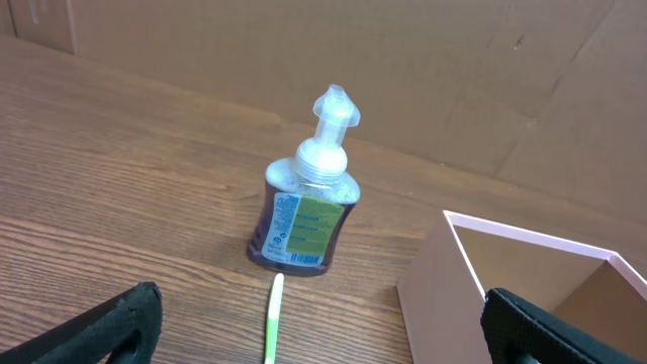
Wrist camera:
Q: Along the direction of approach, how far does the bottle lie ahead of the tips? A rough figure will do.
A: Only counting the approach direction, the bottle is forward of the fingertip plane by 0.16m.
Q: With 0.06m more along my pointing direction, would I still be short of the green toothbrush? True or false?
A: true
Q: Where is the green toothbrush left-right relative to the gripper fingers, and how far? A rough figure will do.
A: The side offset from the fingertips to the green toothbrush works out to 0.04m left.
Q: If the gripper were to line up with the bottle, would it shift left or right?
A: For alignment with the bottle, the direction of travel is left.
